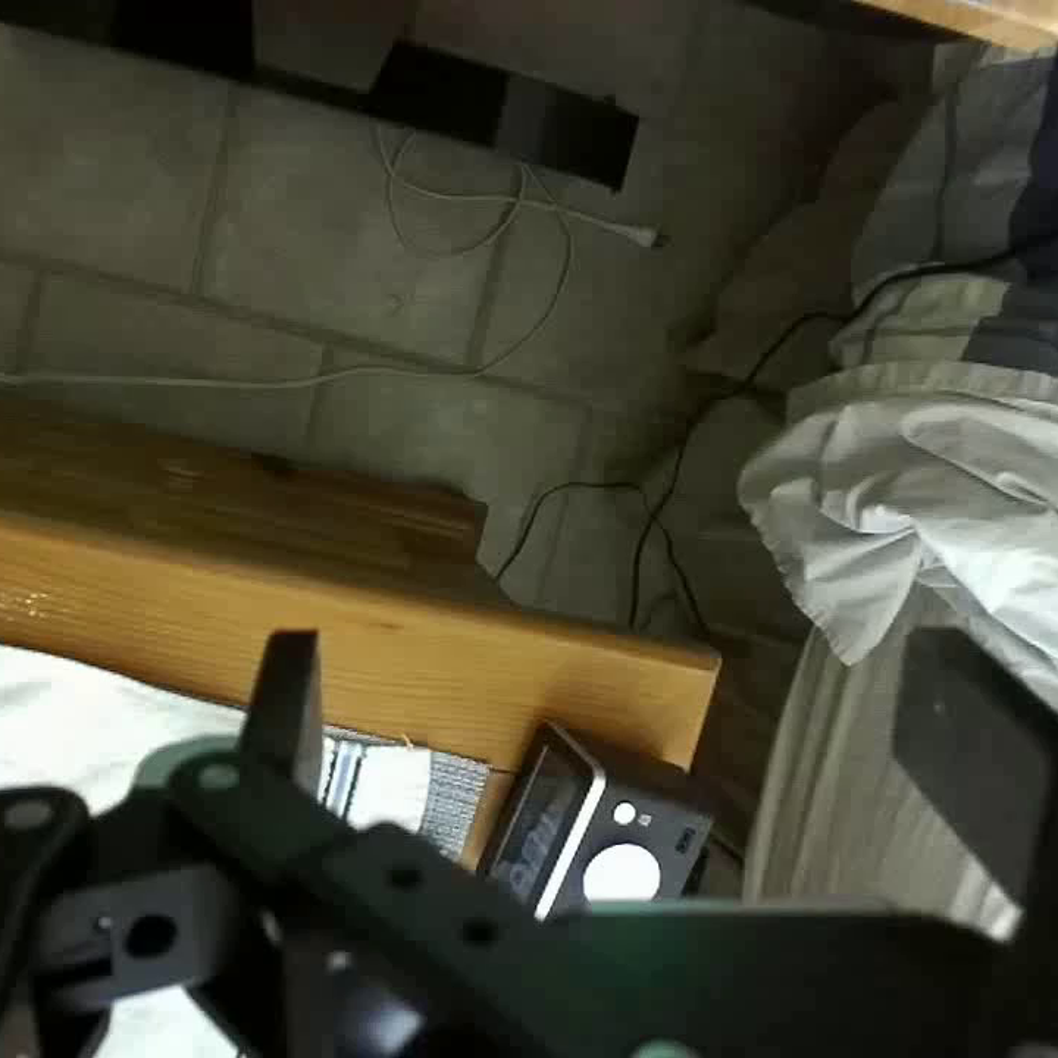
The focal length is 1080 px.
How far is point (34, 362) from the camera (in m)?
1.153
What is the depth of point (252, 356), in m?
1.179
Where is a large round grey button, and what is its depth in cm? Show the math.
Location: (622, 869)
Opposite edges: (583, 873), (660, 871)
Size in the image = sqrt((660 - 583)^2 + (873 - 871)^2) = 77 px
Real size ≈ 3.9 cm
Depth = focal length * real size / size in the image = 1080 * 3.9 / 77 = 54.7 cm
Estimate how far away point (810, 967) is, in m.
0.089
